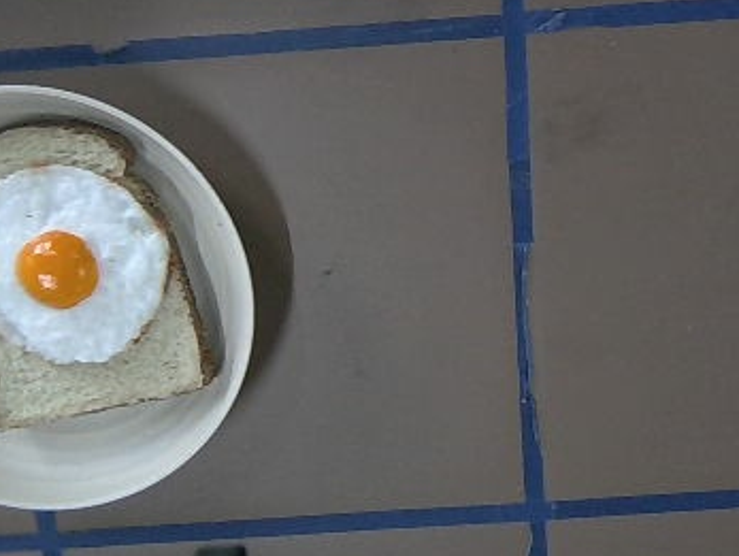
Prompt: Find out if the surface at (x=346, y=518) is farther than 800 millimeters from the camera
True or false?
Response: False.

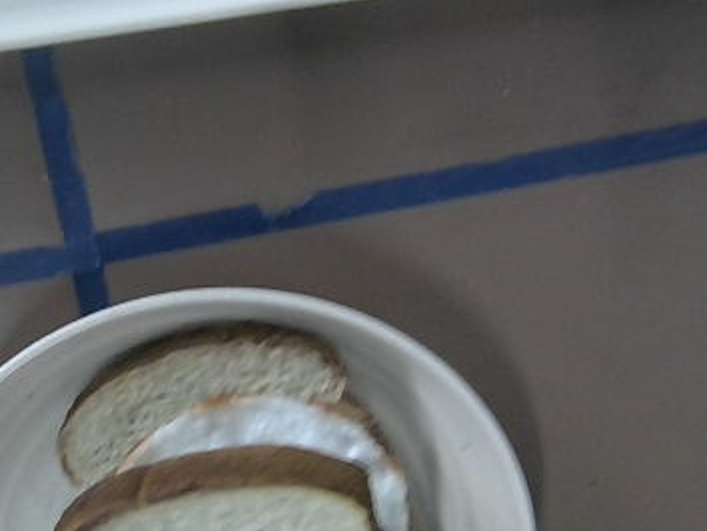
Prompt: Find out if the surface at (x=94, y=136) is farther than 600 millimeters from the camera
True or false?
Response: False.

